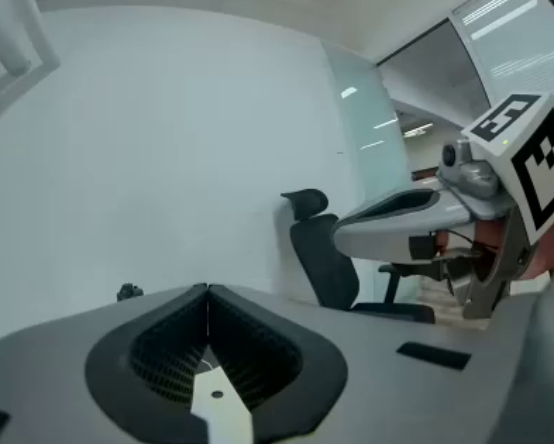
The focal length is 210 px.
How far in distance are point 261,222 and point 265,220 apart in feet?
0.087

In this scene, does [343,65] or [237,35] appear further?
[343,65]

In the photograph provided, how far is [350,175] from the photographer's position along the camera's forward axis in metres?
1.494

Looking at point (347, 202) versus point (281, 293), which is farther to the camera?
point (347, 202)

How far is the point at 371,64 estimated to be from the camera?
1692 millimetres

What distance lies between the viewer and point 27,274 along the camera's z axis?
55.2 centimetres

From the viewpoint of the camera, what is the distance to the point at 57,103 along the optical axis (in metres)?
0.561

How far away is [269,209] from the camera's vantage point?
118.0 centimetres

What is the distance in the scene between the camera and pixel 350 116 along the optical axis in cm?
147.8

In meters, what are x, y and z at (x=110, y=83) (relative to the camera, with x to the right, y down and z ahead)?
(-0.794, -0.691, 0.698)

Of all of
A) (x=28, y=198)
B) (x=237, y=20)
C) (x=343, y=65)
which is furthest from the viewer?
(x=343, y=65)

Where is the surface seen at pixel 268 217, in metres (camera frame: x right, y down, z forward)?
(-0.044, -0.022, 1.178)

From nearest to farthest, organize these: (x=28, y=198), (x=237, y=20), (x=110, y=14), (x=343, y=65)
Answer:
(x=28, y=198)
(x=110, y=14)
(x=237, y=20)
(x=343, y=65)

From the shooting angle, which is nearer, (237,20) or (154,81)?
(154,81)

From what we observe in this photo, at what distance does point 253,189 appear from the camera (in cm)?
112.4

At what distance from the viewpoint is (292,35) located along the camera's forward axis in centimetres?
126.4

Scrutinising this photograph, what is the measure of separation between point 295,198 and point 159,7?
1.444 m

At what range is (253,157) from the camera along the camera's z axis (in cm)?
111.8

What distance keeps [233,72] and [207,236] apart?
95.1 cm

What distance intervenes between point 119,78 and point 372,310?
183.6 cm

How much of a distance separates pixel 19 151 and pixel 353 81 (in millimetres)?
2277

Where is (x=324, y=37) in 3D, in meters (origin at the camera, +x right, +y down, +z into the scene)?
(0.503, -1.485, 1.433)

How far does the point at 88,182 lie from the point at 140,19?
1.046 metres
